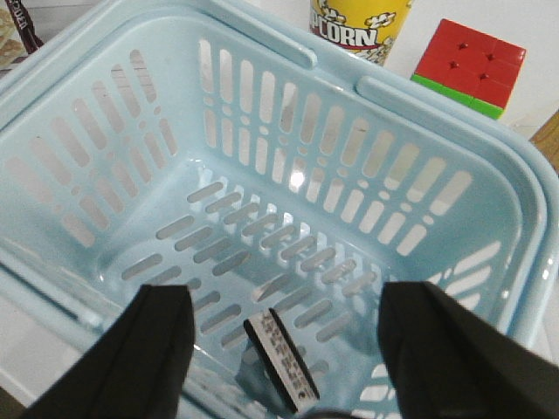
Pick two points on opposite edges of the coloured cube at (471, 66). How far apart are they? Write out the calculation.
Actual size ≈ 8.6 cm
Edges: (428, 47), (513, 85)
Size in pixels = √((513 − 428)² + (85 − 47)²) = 93 px
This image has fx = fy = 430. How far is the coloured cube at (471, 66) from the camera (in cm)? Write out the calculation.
Distance = focal length × actual size / size in pixels = 430 × 8.6 / 93 = 39.8 cm
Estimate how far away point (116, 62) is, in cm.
29.7
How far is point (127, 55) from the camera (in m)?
0.30
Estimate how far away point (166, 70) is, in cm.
33.7
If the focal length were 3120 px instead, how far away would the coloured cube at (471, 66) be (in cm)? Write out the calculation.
Distance = focal length × actual size / size in pixels = 3120 × 8.6 / 93 = 288.5 cm
